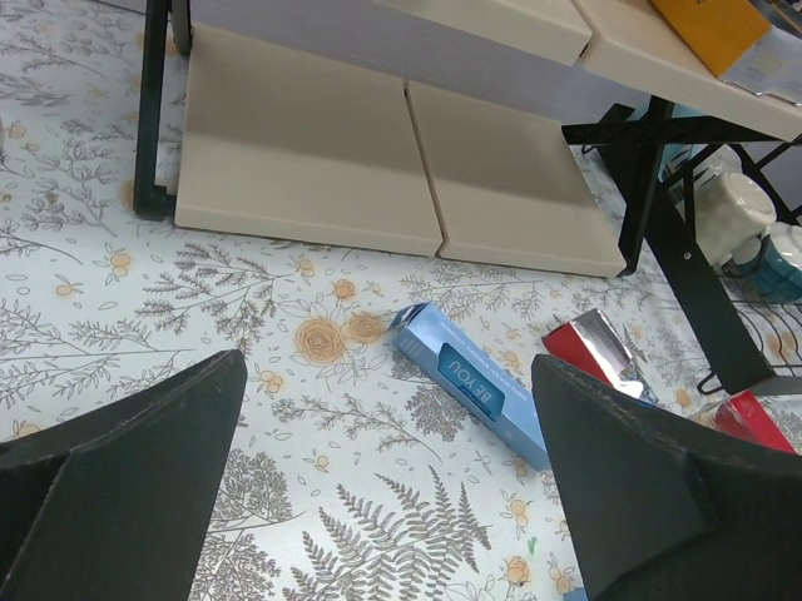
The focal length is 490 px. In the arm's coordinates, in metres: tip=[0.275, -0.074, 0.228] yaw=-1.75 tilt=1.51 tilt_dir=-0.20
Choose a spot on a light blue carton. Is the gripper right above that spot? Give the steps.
Light blue carton: at (427, 337)
Where the gripper would land: (258, 514)
Offset right in the picture ≈ 0.100 m
Offset up in the picture ≈ 0.128 m
Picture right, in the arm's axes = (cos(yaw), sin(yaw)) = (cos(-1.75), sin(-1.75)) = (-0.178, -0.984)
Picture up, in the arm's axes = (-sin(yaw), cos(yaw)) = (0.984, -0.178)
Move = offset right × picture right + offset up × picture up = 0.100 × (-0.178, -0.984) + 0.128 × (0.984, -0.178) = (0.108, -0.121) m
Target = tip + move = (0.275, -0.074) + (0.108, -0.121) = (0.383, -0.195) m
Distance to move = √(0.108² + (-0.121)²) = 0.162 m
Lined up (within 0.02 m)? 0.162 ≥ 0.02, so no
